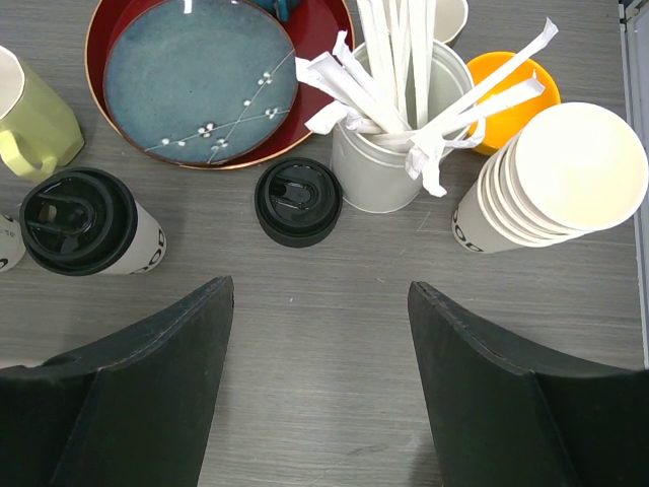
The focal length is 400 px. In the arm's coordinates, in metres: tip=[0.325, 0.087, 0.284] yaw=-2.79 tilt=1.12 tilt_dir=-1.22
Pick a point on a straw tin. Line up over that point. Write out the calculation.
Straw tin: pixel (390, 172)
Going straight down, the gripper lands at: (322, 323)
Error right in the picture ≈ 0.054 m
Error up in the picture ≈ 0.112 m
Picture right, in the arm's axes = (cos(yaw), sin(yaw)) = (cos(-2.79), sin(-2.79)) = (-0.939, -0.344)
Picture up, in the arm's axes = (-sin(yaw), cos(yaw)) = (0.344, -0.939)
Move = error right · picture right + error up · picture up = 0.054 · (-0.939, -0.344) + 0.112 · (0.344, -0.939) = (-0.012, -0.124) m
Goal = tip + move = (0.325, 0.087) + (-0.012, -0.124) = (0.313, -0.037) m
Length of the move = √((-0.012)² + (-0.124)²) = 0.125 m
Lined up before moving (within 0.02 m)? 0.125 ≥ 0.02, so no
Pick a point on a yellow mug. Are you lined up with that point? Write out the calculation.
Yellow mug: pixel (30, 126)
Going straight down, the gripper lands at: (322, 323)
Error right in the picture ≈ -0.264 m
Error up in the picture ≈ 0.167 m
Picture right, in the arm's axes = (cos(yaw), sin(yaw)) = (cos(-2.79), sin(-2.79)) = (-0.939, -0.344)
Picture up, in the arm's axes = (-sin(yaw), cos(yaw)) = (0.344, -0.939)
Move = error right · picture right + error up · picture up = -0.264 · (-0.939, -0.344) + 0.167 · (0.344, -0.939) = (0.305, -0.066) m
Goal = tip + move = (0.325, 0.087) + (0.305, -0.066) = (0.630, 0.021) m
Length of the move = √(0.305² + (-0.066)²) = 0.312 m
Lined up (within 0.02 m)? 0.312 ≥ 0.02, so no
